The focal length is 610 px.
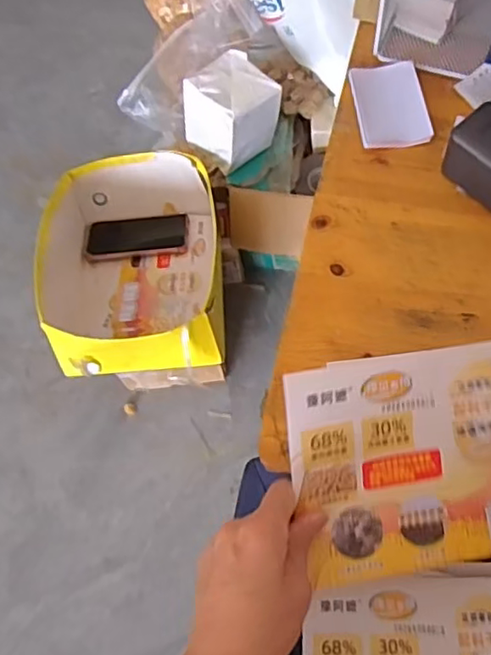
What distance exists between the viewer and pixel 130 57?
1305mm

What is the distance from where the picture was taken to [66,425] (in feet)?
3.324

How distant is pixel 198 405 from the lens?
99.9 centimetres

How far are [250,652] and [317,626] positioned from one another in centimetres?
12.0

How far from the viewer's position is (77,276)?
37.09 inches

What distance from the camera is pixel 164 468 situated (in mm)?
968

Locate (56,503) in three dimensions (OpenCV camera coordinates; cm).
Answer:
(-28.5, 27.3, 94.6)

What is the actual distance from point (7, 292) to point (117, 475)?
1.211ft

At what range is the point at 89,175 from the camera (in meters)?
0.948

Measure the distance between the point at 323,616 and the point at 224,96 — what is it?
2.165 ft

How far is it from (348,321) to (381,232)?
8.8 cm

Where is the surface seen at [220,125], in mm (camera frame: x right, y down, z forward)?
(-30, -270, 848)

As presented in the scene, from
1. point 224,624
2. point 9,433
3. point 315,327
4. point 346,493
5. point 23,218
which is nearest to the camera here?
point 224,624

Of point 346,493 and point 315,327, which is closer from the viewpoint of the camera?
point 346,493

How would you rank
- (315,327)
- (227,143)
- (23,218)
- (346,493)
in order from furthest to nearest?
(23,218) → (227,143) → (315,327) → (346,493)

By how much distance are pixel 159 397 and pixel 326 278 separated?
1.883 ft

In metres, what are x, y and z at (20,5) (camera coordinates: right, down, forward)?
(-0.465, -0.672, 1.366)

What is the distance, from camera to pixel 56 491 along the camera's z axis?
0.957m

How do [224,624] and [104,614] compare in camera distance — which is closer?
[224,624]

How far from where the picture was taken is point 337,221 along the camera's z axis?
522 mm

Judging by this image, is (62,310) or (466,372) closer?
(466,372)

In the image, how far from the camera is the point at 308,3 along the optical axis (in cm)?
83.7

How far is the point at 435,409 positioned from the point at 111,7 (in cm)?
125.0
